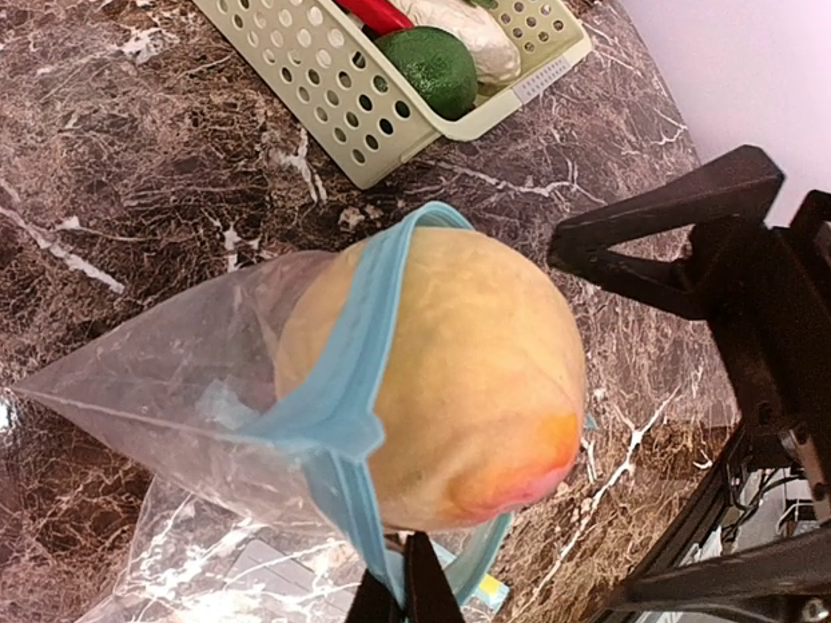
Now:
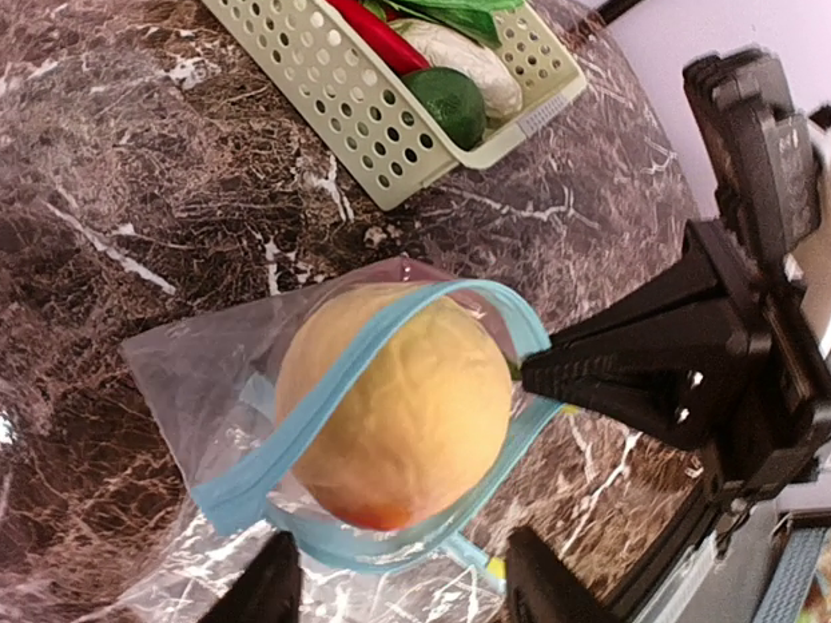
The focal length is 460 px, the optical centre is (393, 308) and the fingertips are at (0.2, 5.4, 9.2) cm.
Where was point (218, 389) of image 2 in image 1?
[175, 394]
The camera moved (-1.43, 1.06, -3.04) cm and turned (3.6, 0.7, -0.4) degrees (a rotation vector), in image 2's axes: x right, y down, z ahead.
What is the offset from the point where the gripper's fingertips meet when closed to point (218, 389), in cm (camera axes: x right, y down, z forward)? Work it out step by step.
In image 1: (175, 394)
Lens distortion: too large to triangulate
Depth by eye ≈ 20.8 cm
Right of the camera ≈ -8.4 cm
Down from the camera ≈ 3.9 cm
Offset = (right, down, depth) − fingertips = (-8.4, 3.9, 20.8) − (0.2, 5.4, 9.2) = (-8.6, -1.5, 11.6) cm
If I closed now, would that point be between the fingertips? no
